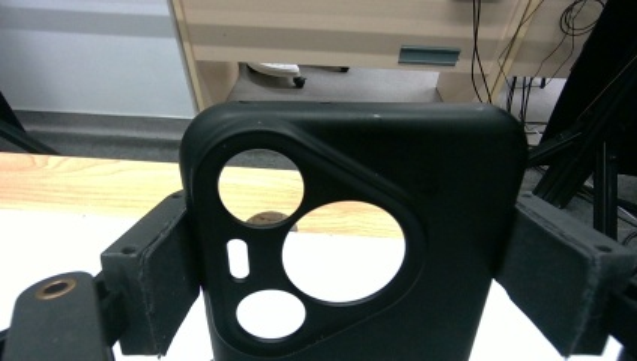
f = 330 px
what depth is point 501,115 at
It's roughly 0.078 m from the lens.
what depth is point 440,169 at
It's roughly 0.079 m from the lens.
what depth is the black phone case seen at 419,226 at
It's roughly 0.084 m from the lens.
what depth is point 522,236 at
It's roughly 0.082 m from the lens.
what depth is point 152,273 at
It's roughly 0.069 m from the lens.
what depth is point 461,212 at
It's roughly 0.083 m from the lens.
